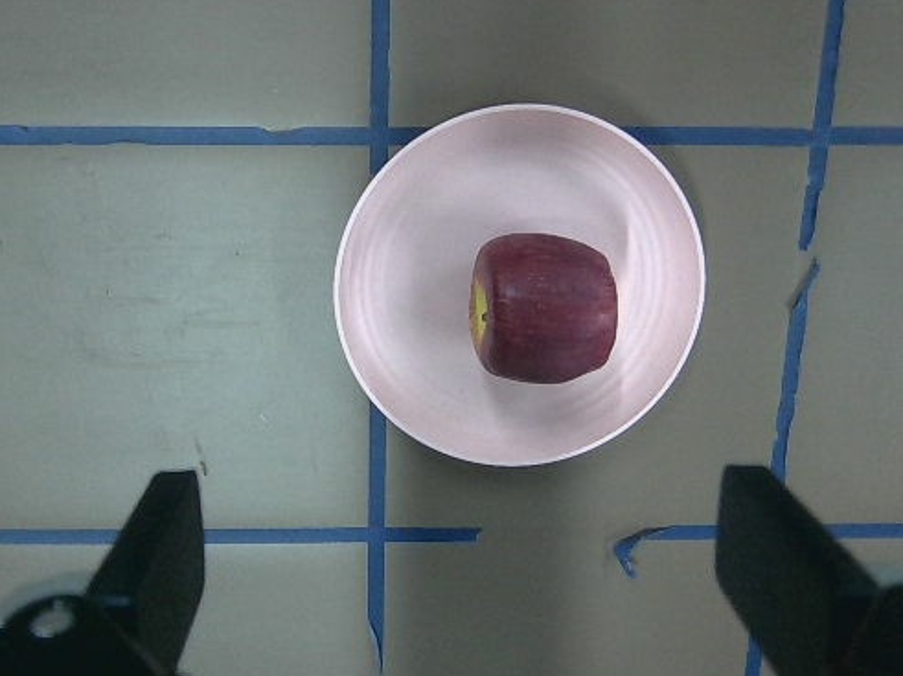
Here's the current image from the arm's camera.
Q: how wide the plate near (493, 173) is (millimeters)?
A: 195
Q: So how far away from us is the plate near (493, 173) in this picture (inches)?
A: 18.3
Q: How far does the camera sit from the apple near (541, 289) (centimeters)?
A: 40.3
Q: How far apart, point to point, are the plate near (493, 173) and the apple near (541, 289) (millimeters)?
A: 88
